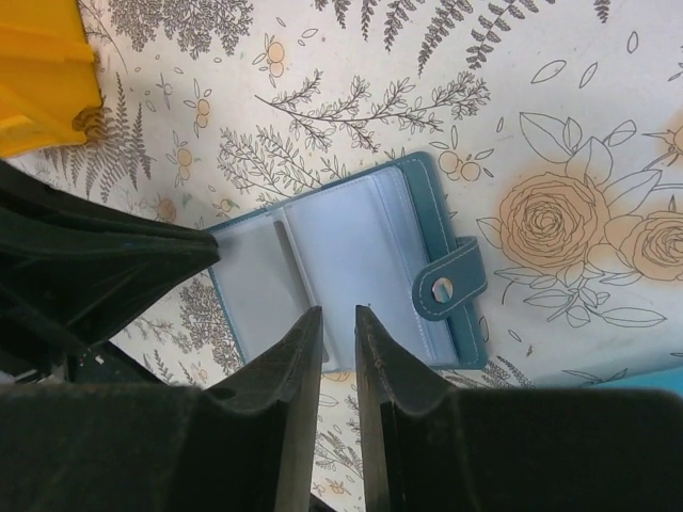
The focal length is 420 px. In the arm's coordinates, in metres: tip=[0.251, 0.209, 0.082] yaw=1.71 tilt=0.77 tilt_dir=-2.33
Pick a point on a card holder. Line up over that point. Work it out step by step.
Card holder: at (337, 248)
Going straight down, the gripper lands at: (403, 271)
Error right in the picture ≈ -0.036 m
Error up in the picture ≈ 0.006 m
Picture right, in the arm's axes = (cos(yaw), sin(yaw)) = (cos(1.71), sin(1.71)) = (-0.139, 0.990)
Picture up, in the arm's axes = (-sin(yaw), cos(yaw)) = (-0.990, -0.139)
Move = error right × picture right + error up × picture up = -0.036 × (-0.139, 0.990) + 0.006 × (-0.990, -0.139) = (-0.001, -0.036) m
New position = tip + move = (0.251, 0.209) + (-0.001, -0.036) = (0.250, 0.173) m
Length of the move = √((-0.001)² + (-0.036)²) = 0.036 m
Lined up to begin with (within 0.02 m)? 0.036 ≥ 0.02, so no
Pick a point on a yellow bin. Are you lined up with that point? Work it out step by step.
Yellow bin: at (48, 82)
Going straight down, the gripper lands at: (403, 271)
Error right in the picture ≈ -0.227 m
Error up in the picture ≈ 0.093 m
Picture right, in the arm's axes = (cos(yaw), sin(yaw)) = (cos(1.71), sin(1.71)) = (-0.139, 0.990)
Picture up, in the arm's axes = (-sin(yaw), cos(yaw)) = (-0.990, -0.139)
Move = error right × picture right + error up × picture up = -0.227 × (-0.139, 0.990) + 0.093 × (-0.990, -0.139) = (-0.061, -0.238) m
New position = tip + move = (0.251, 0.209) + (-0.061, -0.238) = (0.190, -0.029) m
Length of the move = √((-0.061)² + (-0.238)²) = 0.246 m
Lined up (within 0.02 m)? 0.246 ≥ 0.02, so no
